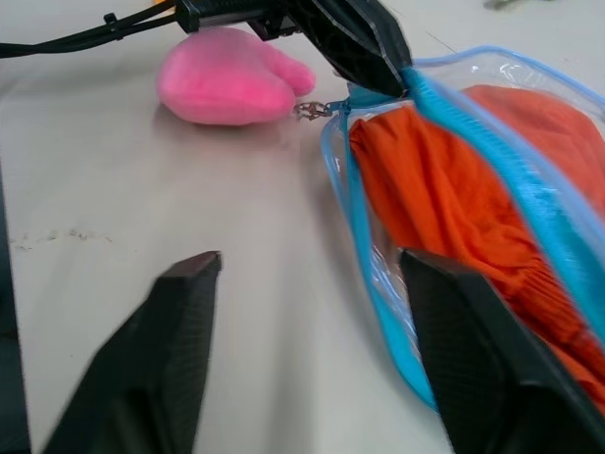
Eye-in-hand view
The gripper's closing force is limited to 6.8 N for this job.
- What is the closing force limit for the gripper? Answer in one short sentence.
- The closing force limit is 6.8 N.
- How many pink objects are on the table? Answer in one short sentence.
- There is one pink object.
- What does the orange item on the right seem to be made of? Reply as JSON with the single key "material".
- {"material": "fabric"}
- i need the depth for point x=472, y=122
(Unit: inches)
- Around 5.6 in.
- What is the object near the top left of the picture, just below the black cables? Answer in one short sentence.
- It is a soft, pink plush item.
